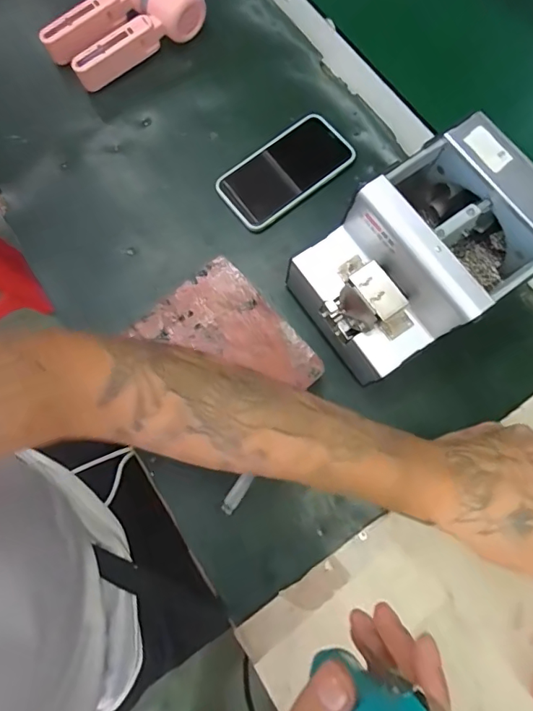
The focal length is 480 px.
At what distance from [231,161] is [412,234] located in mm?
243

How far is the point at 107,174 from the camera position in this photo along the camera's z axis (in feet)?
1.611

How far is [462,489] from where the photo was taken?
1.120 feet

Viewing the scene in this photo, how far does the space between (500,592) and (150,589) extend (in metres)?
0.332

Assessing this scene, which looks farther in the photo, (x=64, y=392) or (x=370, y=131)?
(x=370, y=131)

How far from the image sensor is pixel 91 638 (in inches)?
19.57

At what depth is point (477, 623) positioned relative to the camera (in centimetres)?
44.4

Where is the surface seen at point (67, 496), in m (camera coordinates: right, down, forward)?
(-0.206, 0.138, 0.515)

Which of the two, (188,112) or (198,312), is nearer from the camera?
(198,312)

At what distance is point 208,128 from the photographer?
0.494 metres

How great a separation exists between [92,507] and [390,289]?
38.3cm

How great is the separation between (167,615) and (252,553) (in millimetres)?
168

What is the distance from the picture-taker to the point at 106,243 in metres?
0.477

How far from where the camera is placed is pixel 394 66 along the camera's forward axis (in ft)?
3.168

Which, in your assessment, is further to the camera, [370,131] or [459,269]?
[370,131]

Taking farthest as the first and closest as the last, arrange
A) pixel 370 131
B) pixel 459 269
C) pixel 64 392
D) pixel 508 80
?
pixel 508 80 → pixel 370 131 → pixel 459 269 → pixel 64 392

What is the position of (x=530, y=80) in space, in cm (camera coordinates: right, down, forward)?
(60.1, -63.0, 101.9)

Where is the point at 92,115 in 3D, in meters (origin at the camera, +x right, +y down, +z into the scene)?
(-0.199, -0.275, 0.498)

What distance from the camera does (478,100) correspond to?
3.485 ft

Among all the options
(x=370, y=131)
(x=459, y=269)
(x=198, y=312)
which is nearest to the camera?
(x=459, y=269)

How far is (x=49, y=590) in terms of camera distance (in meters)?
0.396

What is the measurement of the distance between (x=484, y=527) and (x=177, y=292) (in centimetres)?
29.5

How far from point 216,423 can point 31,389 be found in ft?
0.374
